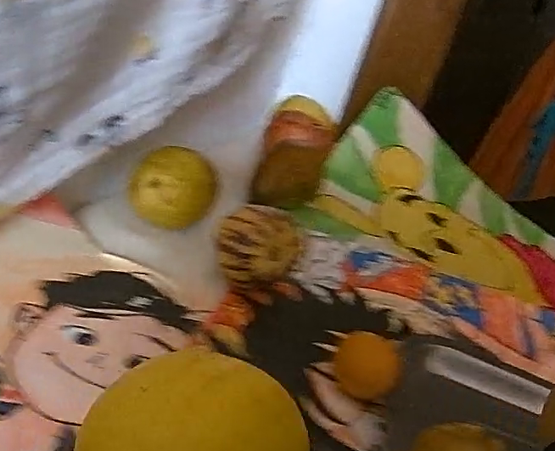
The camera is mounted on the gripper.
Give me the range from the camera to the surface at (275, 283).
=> 39.7 cm
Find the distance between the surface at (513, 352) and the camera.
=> 40.4 cm
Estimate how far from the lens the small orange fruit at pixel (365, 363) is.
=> 31.4 cm
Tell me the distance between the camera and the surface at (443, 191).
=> 62.5 cm
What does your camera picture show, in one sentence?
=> It shows a slightly blurry view of round yellow, orange and striped objects lying among colourful cartoon pictures, next to a white patterned cloth.
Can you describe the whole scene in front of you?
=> Several round, fruit-like objects in yellow, orange and brown tones, one of them with dark stripes, are scattered over a surface with colourful cartoon pictures. The pictures include a smiling dark-haired character and a yellow bear-like character on a green and white background. A white cloth with small dark marks hangs at the upper left, and there is brown, wood-like material at the upper right.
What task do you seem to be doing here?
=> Possibly picking up or sorting round, fruit-like objects, though no grasp is visible.
